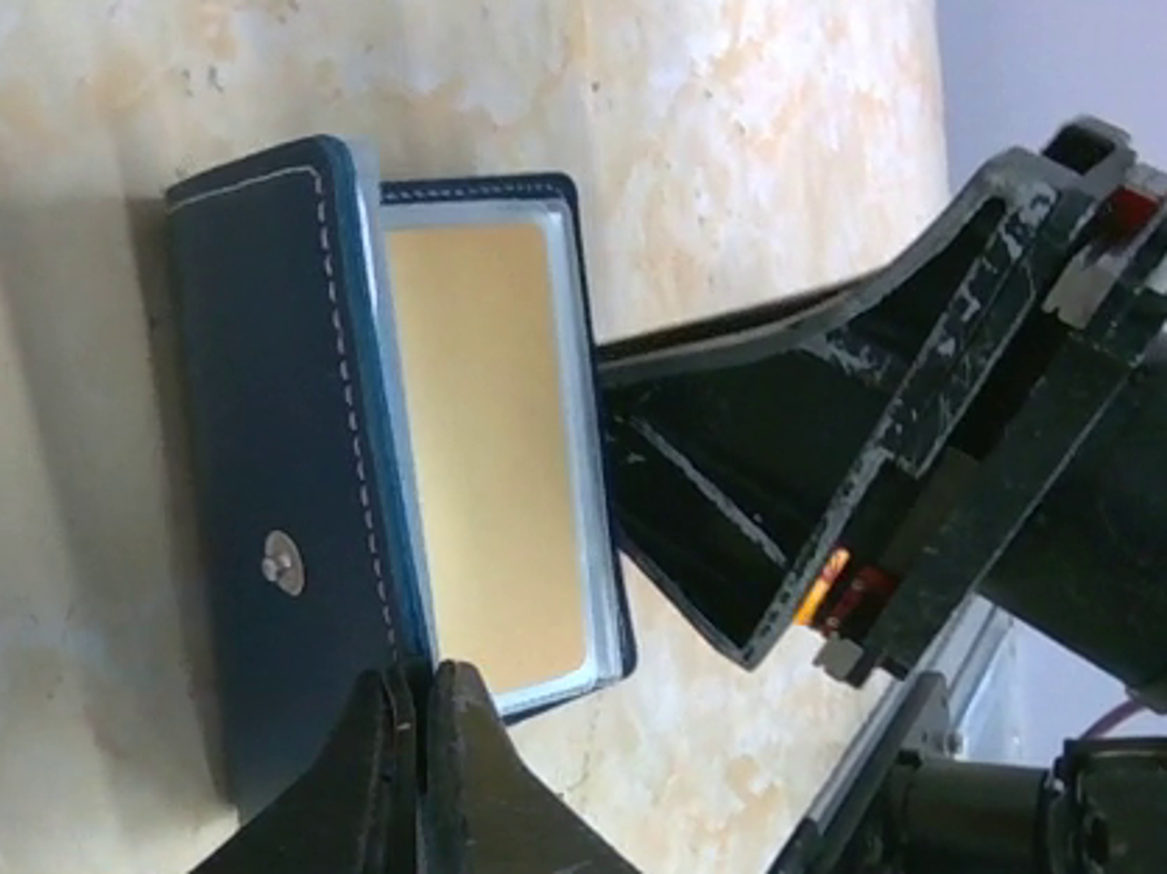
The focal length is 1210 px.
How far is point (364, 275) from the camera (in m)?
0.158
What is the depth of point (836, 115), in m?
0.488
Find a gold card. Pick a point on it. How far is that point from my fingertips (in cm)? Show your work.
Where the fingertips would meet: at (421, 694), depth ≈ 14.9 cm
Gold card: at (473, 283), depth ≈ 22.0 cm
Forward = object depth − fingertip depth = 22.0 − 14.9 = 7.1 cm
Right of the fingertips ≈ 0.9 cm
Down from the fingertips ≈ -6.5 cm
Distance = √(forward² + right² + down²) = √(7.1² + 0.9² + (-6.5)²) = 9.7 cm
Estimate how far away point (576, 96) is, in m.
0.309
